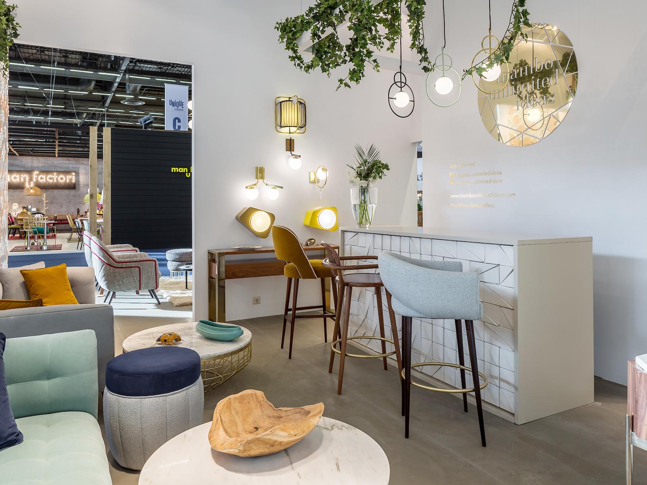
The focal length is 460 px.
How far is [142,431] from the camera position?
2.15 m

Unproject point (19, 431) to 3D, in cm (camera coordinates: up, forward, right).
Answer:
(-70, 170, -112)

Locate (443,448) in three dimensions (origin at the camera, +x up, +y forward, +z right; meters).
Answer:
(-1.09, 2.44, 0.64)

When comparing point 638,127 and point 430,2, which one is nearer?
point 638,127

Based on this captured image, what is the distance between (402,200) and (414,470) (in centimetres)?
455

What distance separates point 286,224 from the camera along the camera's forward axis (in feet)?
18.4

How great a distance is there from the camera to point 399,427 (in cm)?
269

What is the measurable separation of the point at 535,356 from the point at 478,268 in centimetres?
61

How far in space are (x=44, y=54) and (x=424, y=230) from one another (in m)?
8.40

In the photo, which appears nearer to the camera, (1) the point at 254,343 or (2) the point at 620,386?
(2) the point at 620,386

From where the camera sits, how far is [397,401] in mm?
3065

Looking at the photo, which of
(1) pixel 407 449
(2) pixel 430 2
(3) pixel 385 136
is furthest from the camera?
(3) pixel 385 136

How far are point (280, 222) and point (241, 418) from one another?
13.4 feet

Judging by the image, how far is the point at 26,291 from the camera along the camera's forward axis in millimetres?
3559

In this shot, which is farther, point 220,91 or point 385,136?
point 385,136

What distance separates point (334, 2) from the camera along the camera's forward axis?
2.78 metres

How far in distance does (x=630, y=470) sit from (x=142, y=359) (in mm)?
2098

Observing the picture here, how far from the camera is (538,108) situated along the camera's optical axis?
3.91 meters

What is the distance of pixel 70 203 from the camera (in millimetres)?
21834

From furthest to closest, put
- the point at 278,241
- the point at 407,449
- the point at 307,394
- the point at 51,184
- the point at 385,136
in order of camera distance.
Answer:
the point at 51,184, the point at 385,136, the point at 278,241, the point at 307,394, the point at 407,449

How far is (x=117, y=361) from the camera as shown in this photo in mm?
2288

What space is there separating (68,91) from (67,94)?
1.51 m

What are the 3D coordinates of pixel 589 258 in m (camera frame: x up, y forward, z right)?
(-0.10, 2.95, 1.70)
